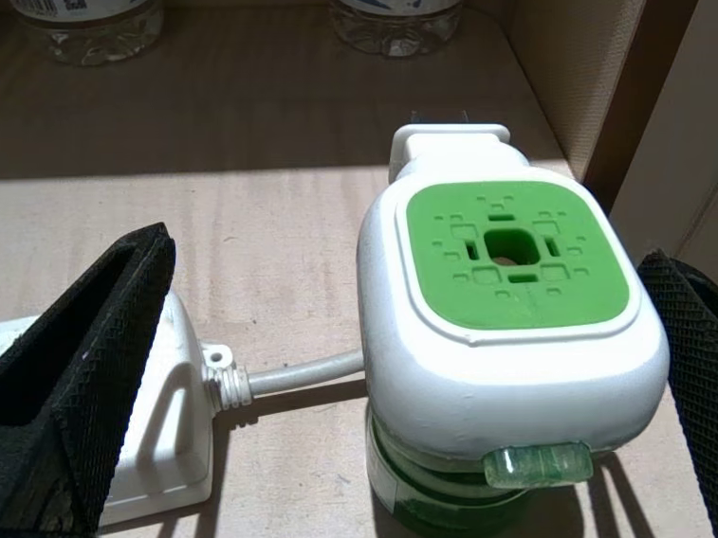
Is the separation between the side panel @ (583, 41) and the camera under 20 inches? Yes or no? yes
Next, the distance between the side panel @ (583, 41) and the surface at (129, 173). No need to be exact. 7 inches
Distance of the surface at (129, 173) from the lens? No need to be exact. 10 inches
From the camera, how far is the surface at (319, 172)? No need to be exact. 10 inches
